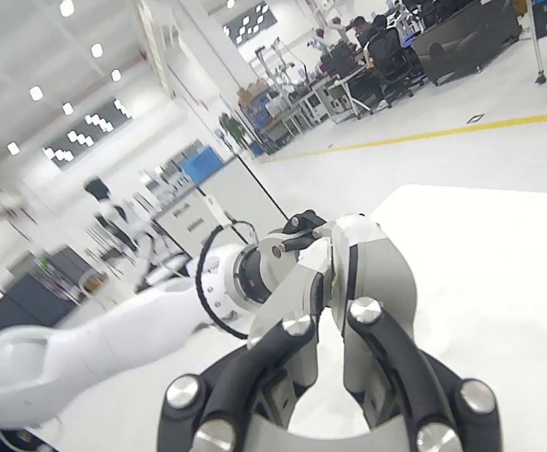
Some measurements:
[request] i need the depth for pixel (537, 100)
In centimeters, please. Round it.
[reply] Roughly 181 centimeters from the viewpoint.
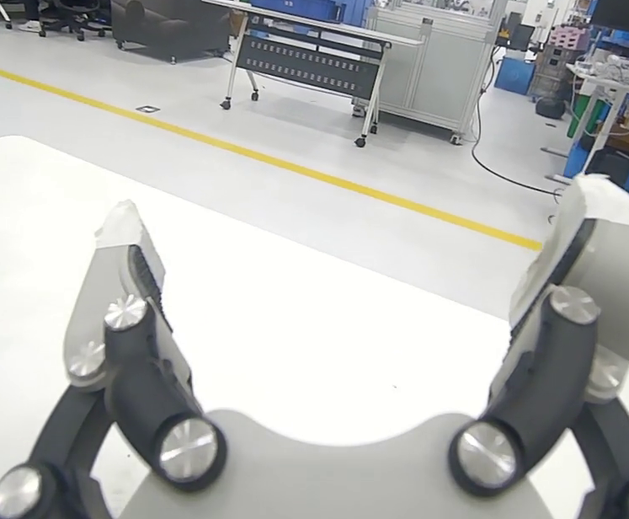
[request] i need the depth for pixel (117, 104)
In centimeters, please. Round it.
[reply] Roughly 253 centimeters from the viewpoint.
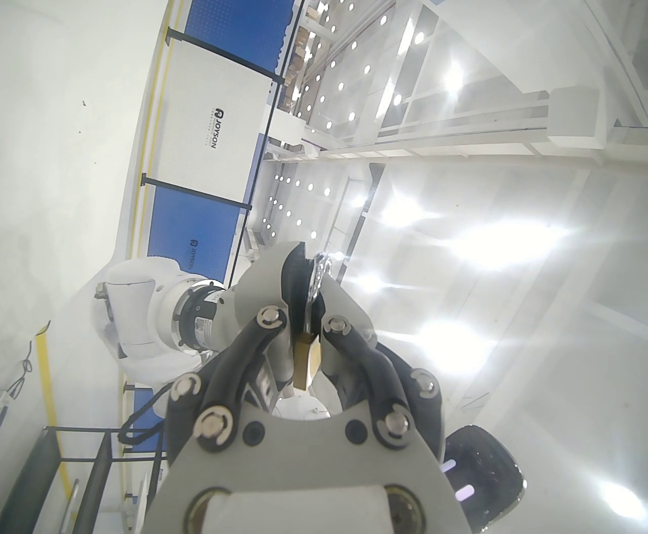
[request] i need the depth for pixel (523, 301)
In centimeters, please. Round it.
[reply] Roughly 442 centimeters from the viewpoint.
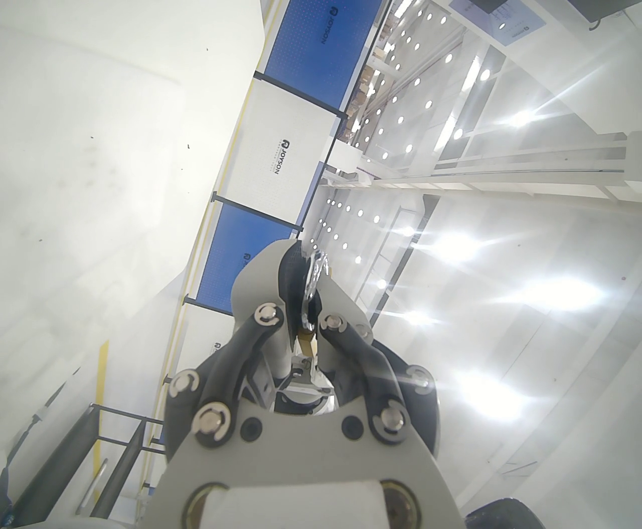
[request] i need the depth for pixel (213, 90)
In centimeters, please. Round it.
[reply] Roughly 38 centimeters from the viewpoint.
